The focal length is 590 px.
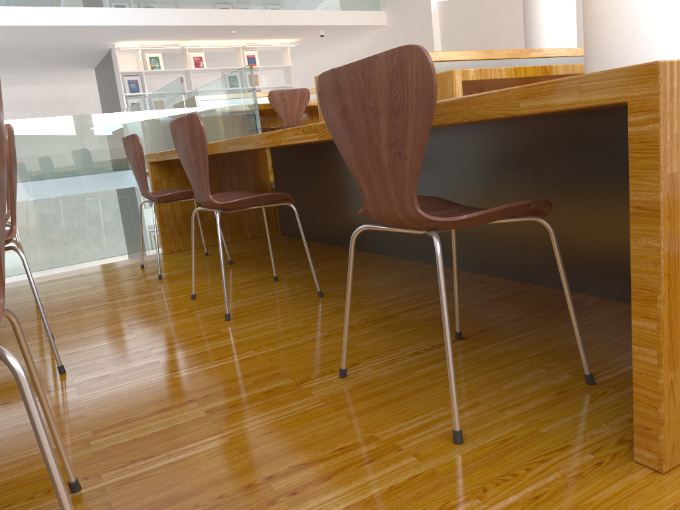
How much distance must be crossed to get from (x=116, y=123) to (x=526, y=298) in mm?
2605

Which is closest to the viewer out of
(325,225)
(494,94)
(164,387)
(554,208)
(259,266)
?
(494,94)

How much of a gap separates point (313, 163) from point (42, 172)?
148 centimetres

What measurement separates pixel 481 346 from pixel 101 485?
0.92m

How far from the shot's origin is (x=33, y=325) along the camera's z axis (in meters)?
2.22

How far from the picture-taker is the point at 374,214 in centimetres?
123

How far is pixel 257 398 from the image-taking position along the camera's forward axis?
1334 mm

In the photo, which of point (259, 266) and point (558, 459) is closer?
point (558, 459)

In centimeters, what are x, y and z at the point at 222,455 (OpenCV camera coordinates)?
(-22, 37, 110)

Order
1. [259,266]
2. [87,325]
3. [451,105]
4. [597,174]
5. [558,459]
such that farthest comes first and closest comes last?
[259,266] > [87,325] > [597,174] > [451,105] > [558,459]

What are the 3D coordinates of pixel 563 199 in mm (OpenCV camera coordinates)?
(699, -174, 1843)

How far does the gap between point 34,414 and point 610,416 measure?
95 centimetres

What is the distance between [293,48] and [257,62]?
1.16 m

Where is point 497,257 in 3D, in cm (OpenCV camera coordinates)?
(57, 1, 214)

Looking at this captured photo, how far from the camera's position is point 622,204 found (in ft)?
5.48

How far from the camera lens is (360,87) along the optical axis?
1.10 meters

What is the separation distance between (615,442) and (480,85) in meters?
2.28

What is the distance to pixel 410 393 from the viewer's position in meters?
1.27

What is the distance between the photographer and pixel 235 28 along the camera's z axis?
28.1 feet

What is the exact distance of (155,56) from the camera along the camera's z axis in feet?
29.7

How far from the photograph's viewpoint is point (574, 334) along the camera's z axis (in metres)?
1.51

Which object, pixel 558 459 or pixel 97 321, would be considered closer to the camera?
pixel 558 459

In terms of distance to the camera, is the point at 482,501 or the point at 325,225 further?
the point at 325,225
